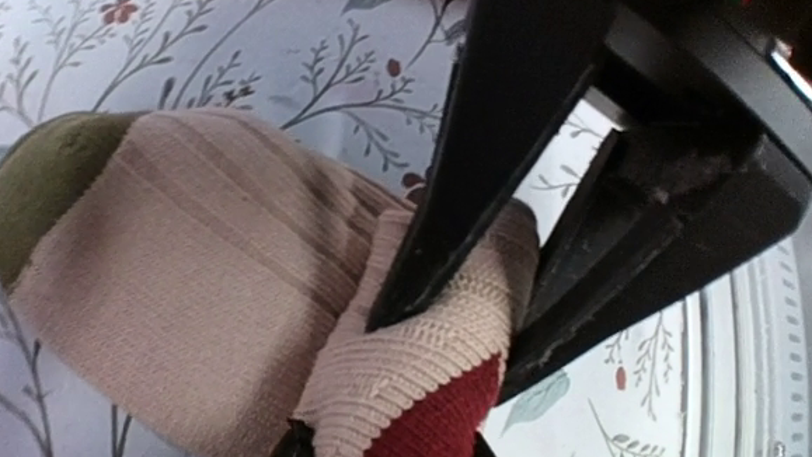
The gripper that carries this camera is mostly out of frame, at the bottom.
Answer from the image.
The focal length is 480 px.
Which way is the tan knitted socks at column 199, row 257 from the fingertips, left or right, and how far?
1.6 in left, approximately.
